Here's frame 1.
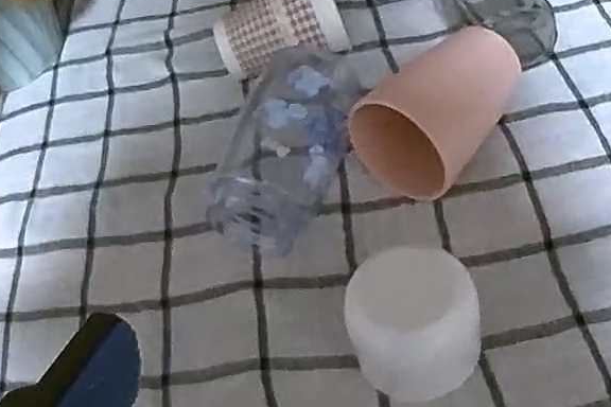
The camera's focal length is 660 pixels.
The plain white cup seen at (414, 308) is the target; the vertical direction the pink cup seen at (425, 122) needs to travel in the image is down.
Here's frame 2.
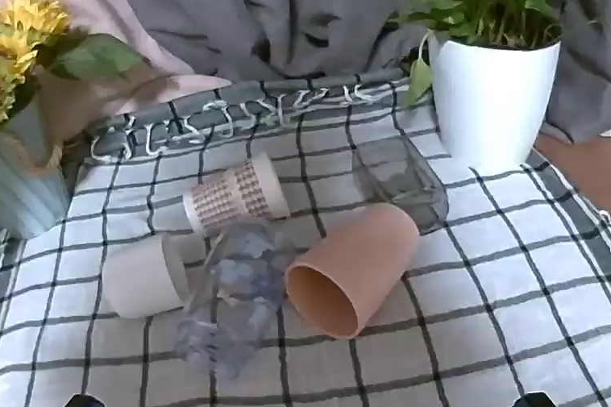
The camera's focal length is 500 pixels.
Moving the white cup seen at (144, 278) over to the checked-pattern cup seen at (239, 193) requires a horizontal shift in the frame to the right.
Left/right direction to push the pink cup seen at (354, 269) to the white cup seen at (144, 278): left.
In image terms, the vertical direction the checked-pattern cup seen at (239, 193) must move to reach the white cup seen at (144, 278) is down.
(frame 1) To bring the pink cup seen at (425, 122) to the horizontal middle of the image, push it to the left.
